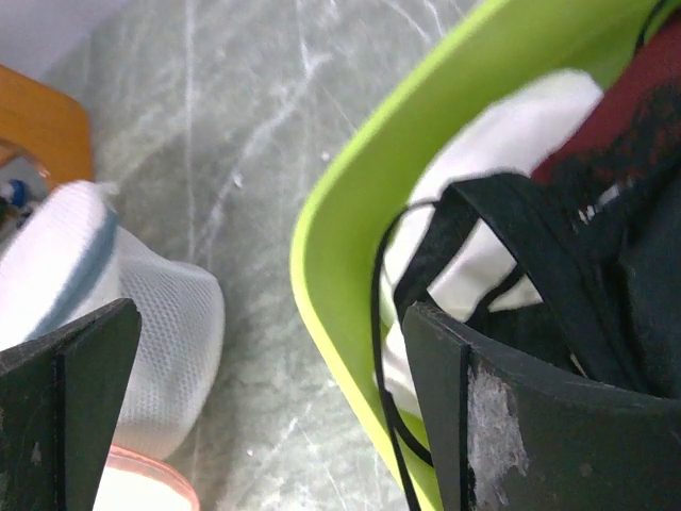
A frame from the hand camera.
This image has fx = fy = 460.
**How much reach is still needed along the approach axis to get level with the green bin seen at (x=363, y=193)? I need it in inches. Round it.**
4 in

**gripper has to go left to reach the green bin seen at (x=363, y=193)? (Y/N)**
N

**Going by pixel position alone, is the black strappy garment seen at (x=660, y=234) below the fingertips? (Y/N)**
N

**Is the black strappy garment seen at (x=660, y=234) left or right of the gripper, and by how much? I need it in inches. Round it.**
5 in to the right

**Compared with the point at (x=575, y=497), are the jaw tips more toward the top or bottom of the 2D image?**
top

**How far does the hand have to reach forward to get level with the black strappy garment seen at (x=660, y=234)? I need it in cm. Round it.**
2 cm

